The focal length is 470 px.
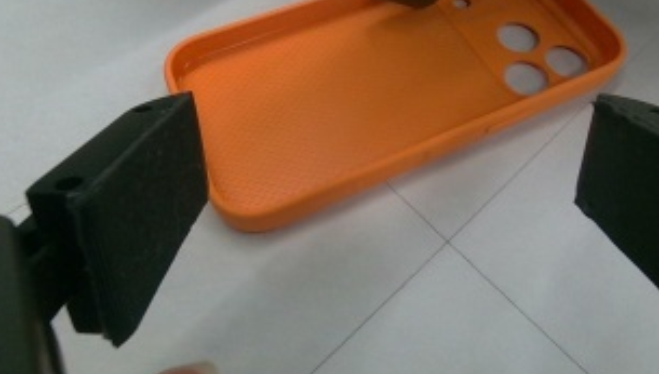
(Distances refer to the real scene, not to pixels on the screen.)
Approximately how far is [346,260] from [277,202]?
26 mm

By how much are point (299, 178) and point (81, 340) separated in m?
0.07

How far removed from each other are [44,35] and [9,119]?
0.125 ft

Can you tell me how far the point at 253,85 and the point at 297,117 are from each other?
0.81 inches

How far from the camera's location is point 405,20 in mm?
179

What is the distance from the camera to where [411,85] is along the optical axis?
0.16m

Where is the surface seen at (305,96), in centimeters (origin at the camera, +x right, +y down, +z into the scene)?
(-0.8, -3.2, 16.2)

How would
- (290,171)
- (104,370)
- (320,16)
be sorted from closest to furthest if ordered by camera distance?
(104,370) < (290,171) < (320,16)

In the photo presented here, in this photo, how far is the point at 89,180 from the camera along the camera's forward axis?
0.07 metres

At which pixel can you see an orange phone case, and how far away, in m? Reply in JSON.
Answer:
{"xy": [357, 104], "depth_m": 0.160}

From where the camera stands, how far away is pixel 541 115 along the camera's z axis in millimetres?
162

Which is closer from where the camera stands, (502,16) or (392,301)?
(392,301)

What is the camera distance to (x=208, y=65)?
0.550 ft

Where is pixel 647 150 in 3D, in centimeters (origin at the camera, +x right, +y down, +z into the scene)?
(5.0, -0.6, 7.0)

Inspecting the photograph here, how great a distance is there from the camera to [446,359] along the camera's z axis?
0.12 metres

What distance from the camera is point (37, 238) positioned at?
66mm

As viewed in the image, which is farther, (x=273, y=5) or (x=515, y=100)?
(x=273, y=5)

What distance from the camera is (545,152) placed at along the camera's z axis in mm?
154
